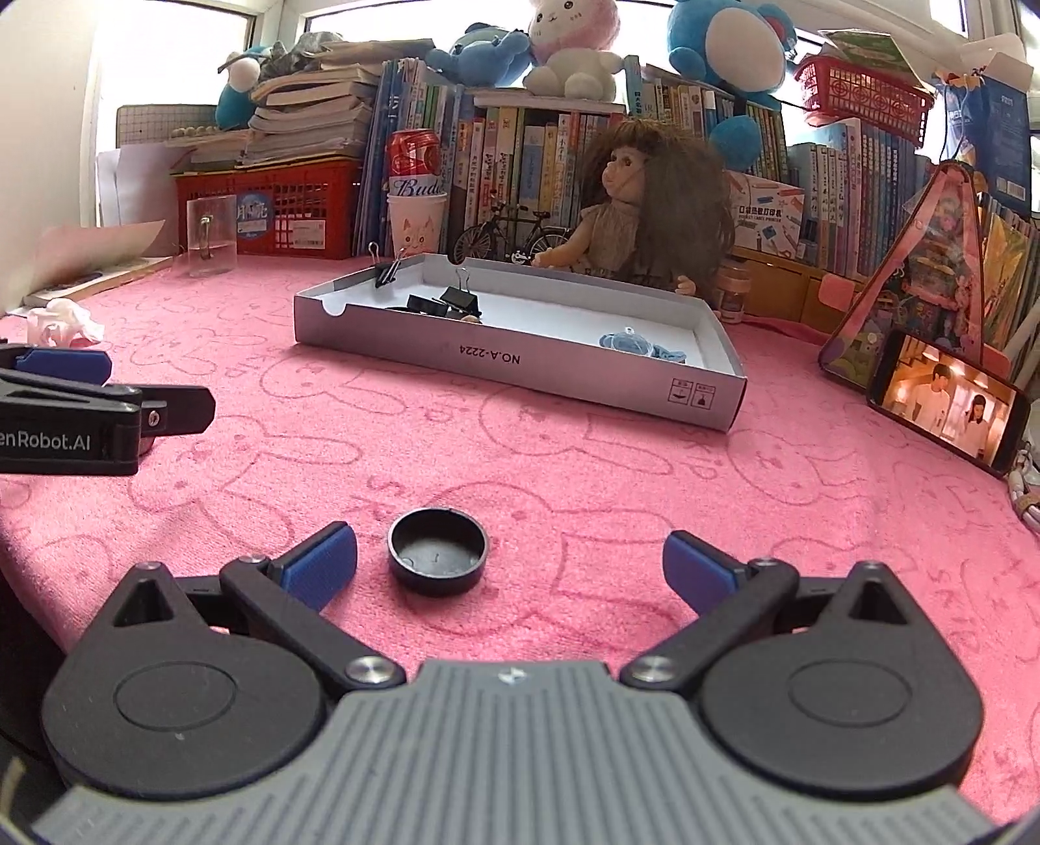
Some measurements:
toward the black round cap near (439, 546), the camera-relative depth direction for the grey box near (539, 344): closer
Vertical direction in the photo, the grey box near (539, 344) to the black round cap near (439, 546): down.
